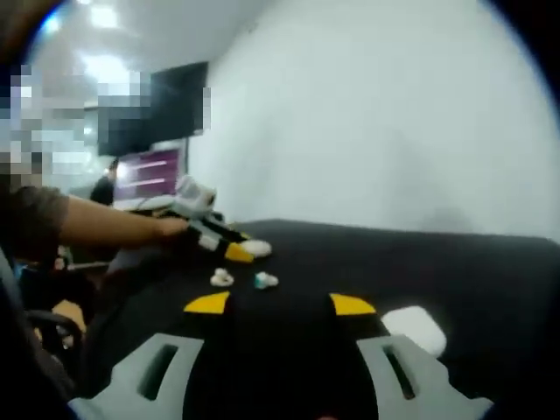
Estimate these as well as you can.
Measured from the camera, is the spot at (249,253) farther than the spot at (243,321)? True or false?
true

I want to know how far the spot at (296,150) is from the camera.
0.775 metres

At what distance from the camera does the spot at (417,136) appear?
0.396 metres

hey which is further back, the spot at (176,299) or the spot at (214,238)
the spot at (214,238)

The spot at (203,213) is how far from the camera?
0.326 metres

